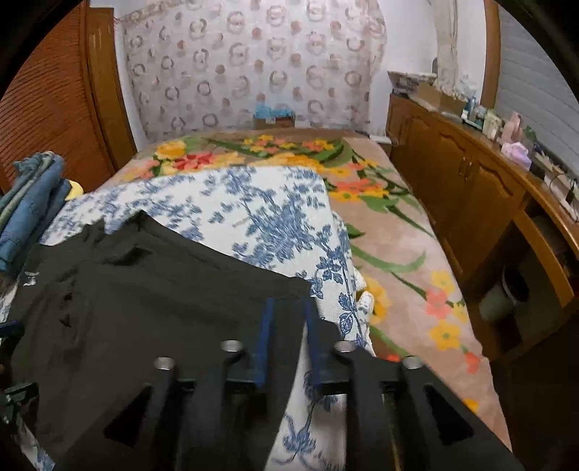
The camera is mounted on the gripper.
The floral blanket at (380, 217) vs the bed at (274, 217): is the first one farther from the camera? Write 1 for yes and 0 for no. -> 1
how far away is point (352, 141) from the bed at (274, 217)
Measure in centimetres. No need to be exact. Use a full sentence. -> The direct distance between the bed at (274, 217) and point (352, 141) works out to 109 cm.
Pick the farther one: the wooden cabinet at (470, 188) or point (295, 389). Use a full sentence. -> Of the wooden cabinet at (470, 188) and point (295, 389), the more distant from the viewpoint is the wooden cabinet at (470, 188).
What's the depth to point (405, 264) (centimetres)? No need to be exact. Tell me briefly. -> Point (405, 264) is at a depth of 52 cm.
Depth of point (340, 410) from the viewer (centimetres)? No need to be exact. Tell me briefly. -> The camera is separated from point (340, 410) by 11 cm.
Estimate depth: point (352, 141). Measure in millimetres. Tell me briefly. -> In camera coordinates, point (352, 141) has a depth of 1098 mm.
